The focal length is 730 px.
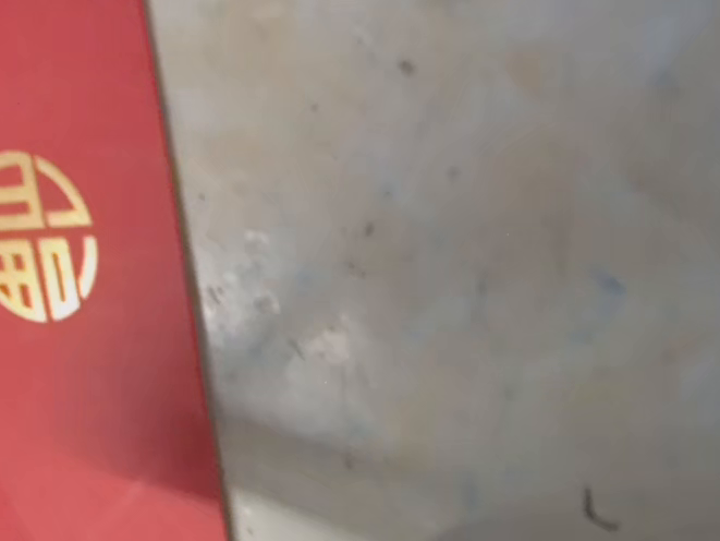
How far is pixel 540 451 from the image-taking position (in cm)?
9.3

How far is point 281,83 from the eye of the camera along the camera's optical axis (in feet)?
0.283

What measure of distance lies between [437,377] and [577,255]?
2.1 centimetres

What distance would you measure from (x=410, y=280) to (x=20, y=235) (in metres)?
0.060

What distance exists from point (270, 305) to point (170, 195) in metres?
0.019

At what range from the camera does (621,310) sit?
85 mm

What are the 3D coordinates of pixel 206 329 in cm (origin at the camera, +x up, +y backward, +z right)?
(-0.8, -10.1, -2.2)

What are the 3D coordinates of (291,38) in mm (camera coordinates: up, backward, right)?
(25, -84, -8)

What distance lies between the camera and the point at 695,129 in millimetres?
78

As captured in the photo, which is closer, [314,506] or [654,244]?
[654,244]

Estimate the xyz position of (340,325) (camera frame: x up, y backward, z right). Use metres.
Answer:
(-0.006, -0.095, -0.003)

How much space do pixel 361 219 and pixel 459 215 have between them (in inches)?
0.43

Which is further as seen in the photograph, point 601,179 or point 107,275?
point 107,275

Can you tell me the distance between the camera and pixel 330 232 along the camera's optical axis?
91 mm

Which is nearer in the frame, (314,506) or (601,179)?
(601,179)

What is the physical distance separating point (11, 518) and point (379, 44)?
0.341 feet

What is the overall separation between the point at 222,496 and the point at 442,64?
66mm

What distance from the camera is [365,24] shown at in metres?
0.081

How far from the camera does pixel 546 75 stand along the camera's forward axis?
79 millimetres

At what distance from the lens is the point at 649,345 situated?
3.38 inches

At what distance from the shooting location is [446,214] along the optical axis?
0.087 m
